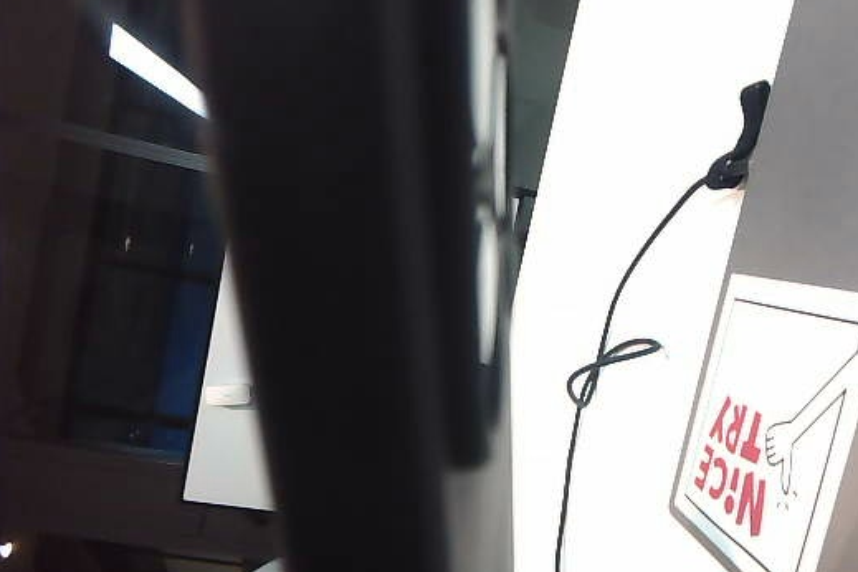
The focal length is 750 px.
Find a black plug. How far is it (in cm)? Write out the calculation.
Location: (728, 174)
Edge pixels: (722, 187), (765, 82)
Size in the image = √((765 − 722)² + (187 − 82)²) = 113 px
True size ≈ 4.8 cm
Depth = focal length × true size / size in the image = 750 × 4.8 / 113 = 31.9 cm
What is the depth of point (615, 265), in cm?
50.4
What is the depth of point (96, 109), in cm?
346.1
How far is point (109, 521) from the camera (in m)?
3.36
